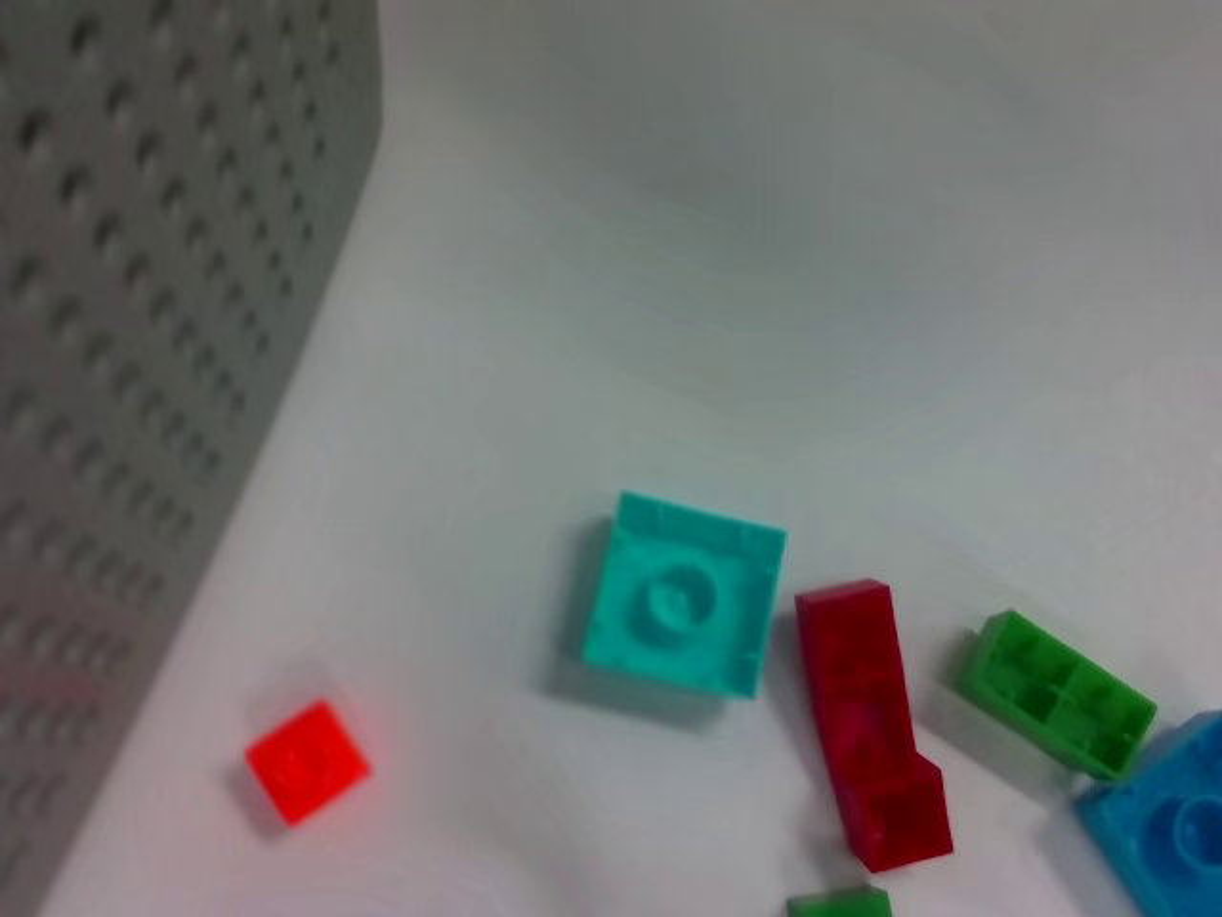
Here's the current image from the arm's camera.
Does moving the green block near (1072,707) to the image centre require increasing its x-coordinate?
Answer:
no
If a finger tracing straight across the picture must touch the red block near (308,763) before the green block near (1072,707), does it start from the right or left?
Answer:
left
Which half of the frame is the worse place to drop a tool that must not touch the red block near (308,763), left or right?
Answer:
left
